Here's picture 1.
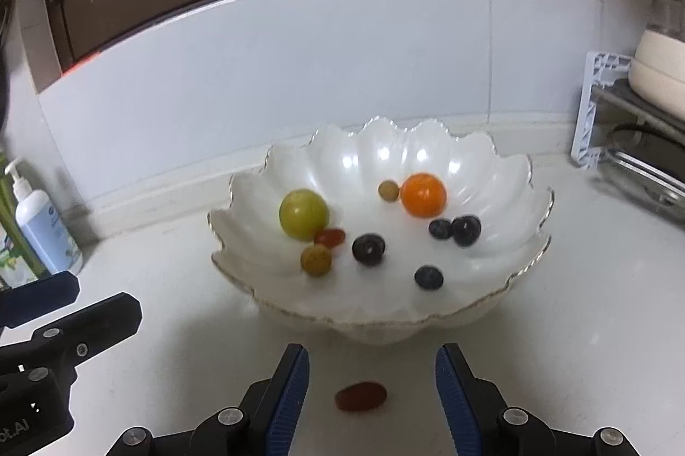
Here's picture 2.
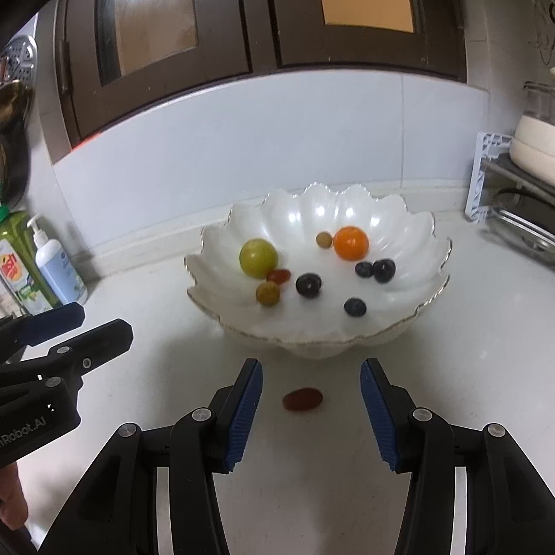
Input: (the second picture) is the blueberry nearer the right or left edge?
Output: right
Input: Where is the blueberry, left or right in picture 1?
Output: right
